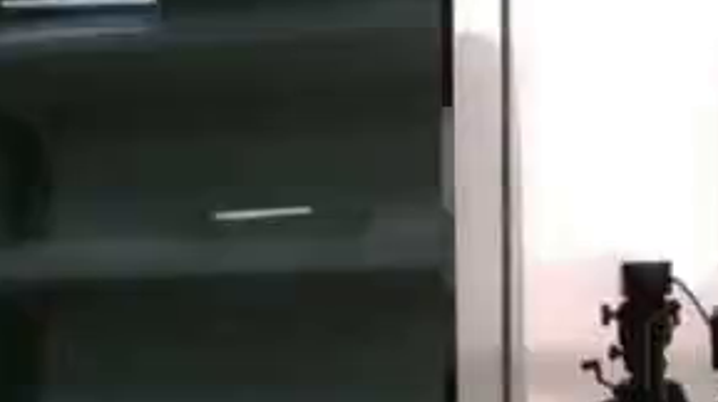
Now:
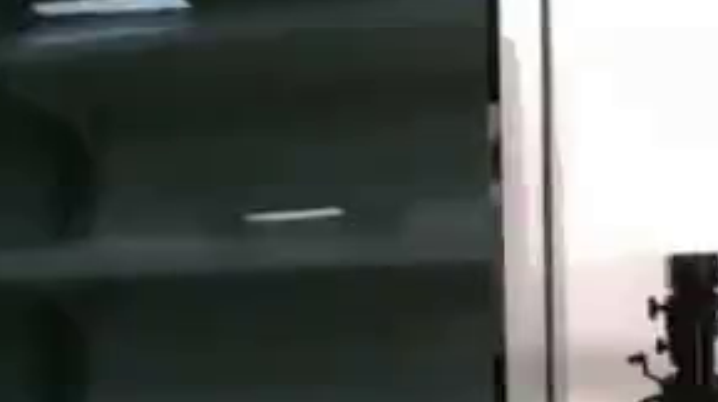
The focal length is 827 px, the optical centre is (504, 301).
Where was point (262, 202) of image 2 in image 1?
[223, 203]
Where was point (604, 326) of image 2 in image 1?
[558, 331]
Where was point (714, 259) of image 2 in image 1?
[665, 267]
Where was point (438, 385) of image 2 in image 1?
[396, 389]
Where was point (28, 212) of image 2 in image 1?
out of view
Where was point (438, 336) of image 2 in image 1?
[396, 339]
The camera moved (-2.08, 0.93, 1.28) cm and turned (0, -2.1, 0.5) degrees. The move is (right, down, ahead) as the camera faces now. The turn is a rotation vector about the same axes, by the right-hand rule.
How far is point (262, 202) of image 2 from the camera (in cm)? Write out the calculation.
Same point in image 1: (223, 203)
Lens distortion: small
Corrected for the turn = (223, 203) rotated by (0, 2.1, -0.5) degrees = (256, 206)
Parallax in x = 256 − 262 = -6 px, too small to triangulate
Depth ≈ 156.7 cm
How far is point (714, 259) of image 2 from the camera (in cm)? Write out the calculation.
Same point in image 1: (665, 267)
Lens distortion: small
Corrected for the turn = (665, 267) rotated by (0, 2.1, -0.5) degrees = (696, 265)
Parallax in x = 696 − 714 = -18 px
Pixels from centre = 696 − 504 = 192 px
Depth = (focal length × move right − pixels from centre × move ahead) / parallax = (827 × (-2.08) − 192 × 1.28) / (-18) = (-1720.16 − 245.76) / (-18) = -1965.92 / (-18) = 109.2 cm
